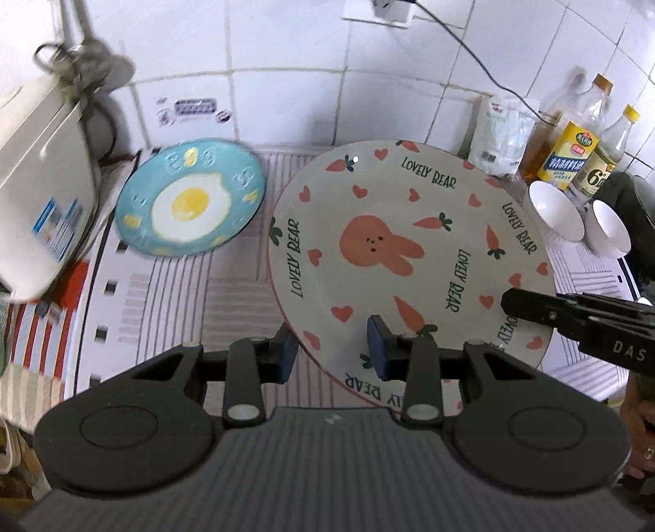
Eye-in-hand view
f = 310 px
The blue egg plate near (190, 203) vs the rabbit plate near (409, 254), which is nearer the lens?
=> Looks like the rabbit plate.
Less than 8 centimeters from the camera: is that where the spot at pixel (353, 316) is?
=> Nope
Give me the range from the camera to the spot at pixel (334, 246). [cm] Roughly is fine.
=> Roughly 18 centimeters.
